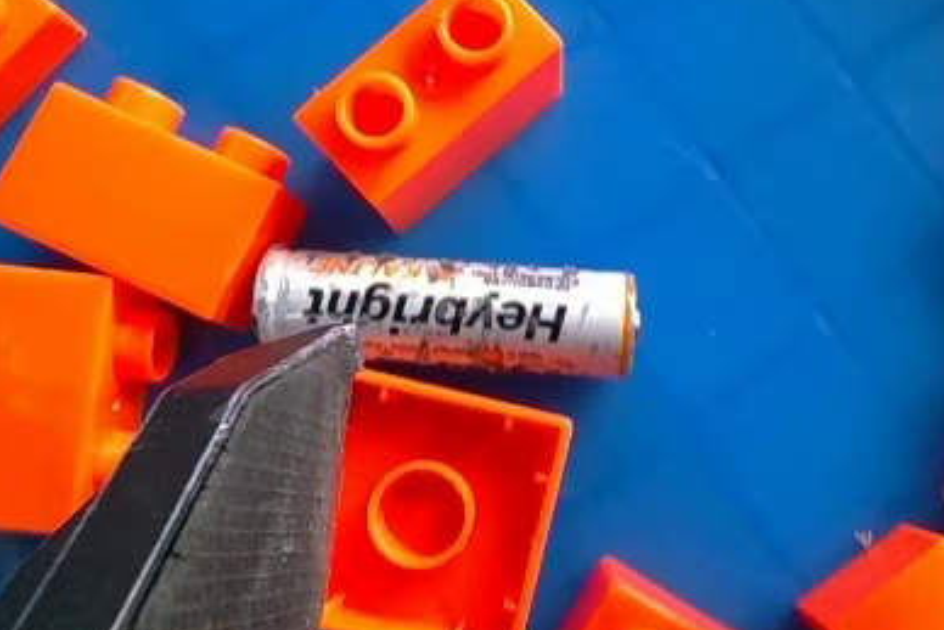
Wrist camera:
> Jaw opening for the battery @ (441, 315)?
13 millimetres.
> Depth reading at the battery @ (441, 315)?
114 millimetres.
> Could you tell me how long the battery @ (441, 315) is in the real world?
46 millimetres.
